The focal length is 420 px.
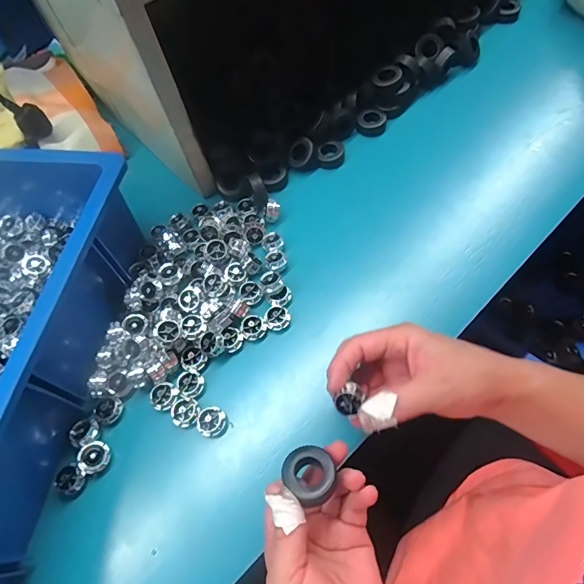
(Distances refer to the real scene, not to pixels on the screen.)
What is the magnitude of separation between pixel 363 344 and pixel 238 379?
13.8 centimetres

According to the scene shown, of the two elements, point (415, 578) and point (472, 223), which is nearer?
point (415, 578)

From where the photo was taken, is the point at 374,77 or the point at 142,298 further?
the point at 374,77

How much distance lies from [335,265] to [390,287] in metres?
0.063

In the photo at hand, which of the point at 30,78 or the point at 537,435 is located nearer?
the point at 537,435

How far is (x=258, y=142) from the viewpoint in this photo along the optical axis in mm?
498

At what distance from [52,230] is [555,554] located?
1.770ft

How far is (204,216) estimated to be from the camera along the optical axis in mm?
490

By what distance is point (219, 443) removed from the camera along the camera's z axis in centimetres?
36.2

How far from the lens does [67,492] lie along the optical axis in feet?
1.153

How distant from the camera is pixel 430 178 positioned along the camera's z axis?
1.595 ft

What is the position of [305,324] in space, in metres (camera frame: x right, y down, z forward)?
(0.014, 0.032, 0.417)

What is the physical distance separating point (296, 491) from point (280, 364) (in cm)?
13.6

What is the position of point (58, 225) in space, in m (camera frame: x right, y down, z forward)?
(-0.273, -0.078, 0.487)

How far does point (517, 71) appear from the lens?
0.559 m

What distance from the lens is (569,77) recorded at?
53.6 cm

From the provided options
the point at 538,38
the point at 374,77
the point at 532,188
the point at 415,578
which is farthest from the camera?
the point at 538,38

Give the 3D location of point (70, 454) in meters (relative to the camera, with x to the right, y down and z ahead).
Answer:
(-0.206, 0.151, 0.387)

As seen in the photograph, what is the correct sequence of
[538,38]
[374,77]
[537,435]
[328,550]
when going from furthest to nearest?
[538,38] → [374,77] → [537,435] → [328,550]

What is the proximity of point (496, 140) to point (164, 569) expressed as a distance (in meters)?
0.559

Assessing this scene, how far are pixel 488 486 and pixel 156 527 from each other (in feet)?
1.123

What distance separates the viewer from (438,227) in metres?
0.451

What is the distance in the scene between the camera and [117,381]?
0.391 m
